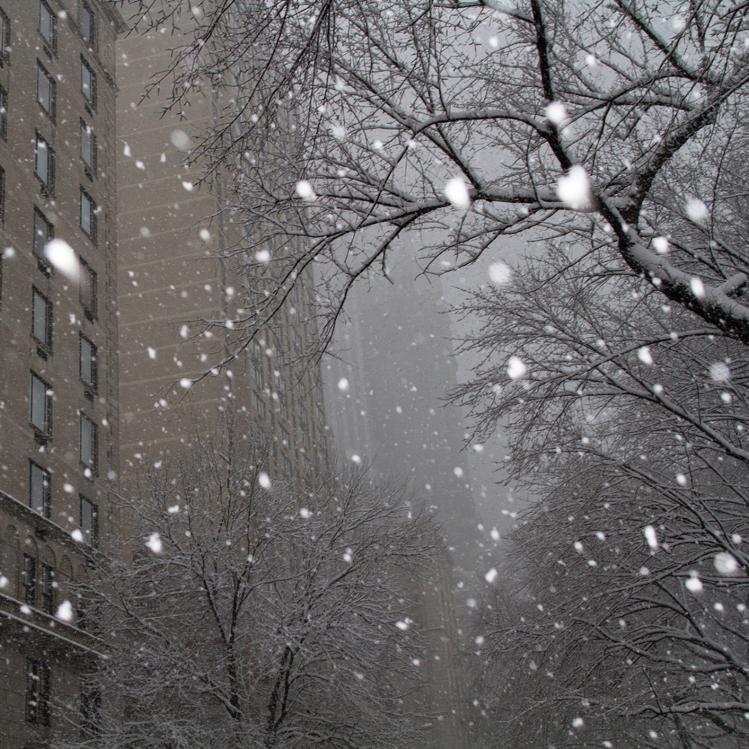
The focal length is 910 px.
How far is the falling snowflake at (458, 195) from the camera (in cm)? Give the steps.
Opposite edges: (457, 177), (457, 208)
Real span ≈ 27.9 cm
Apparent span = 208 - 177 = 31 px
Depth = focal length · real span / apparent span = 910 · 27.9 / 31 = 819.0 cm
